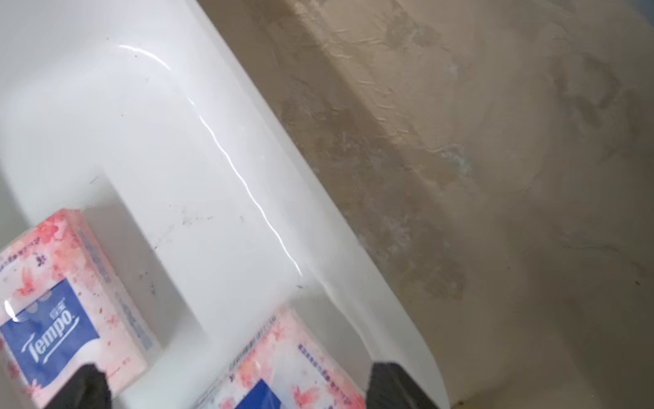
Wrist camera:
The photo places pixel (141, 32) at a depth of 0.19 m.
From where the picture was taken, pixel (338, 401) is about 0.18 m away.
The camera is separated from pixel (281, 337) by 0.18 m.
